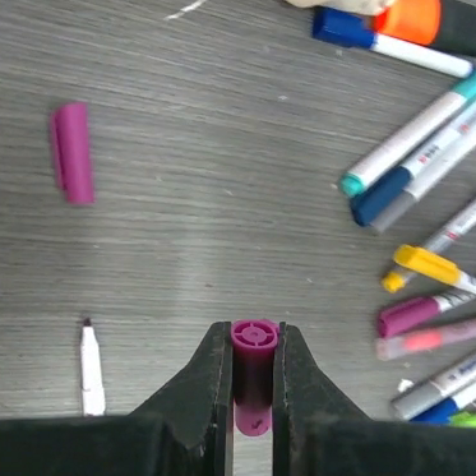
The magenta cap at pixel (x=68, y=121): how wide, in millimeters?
15
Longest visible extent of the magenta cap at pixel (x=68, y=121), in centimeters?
4
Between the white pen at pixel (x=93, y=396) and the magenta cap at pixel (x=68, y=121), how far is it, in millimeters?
122
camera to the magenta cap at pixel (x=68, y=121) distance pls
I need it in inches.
8
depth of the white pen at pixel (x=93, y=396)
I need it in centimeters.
23
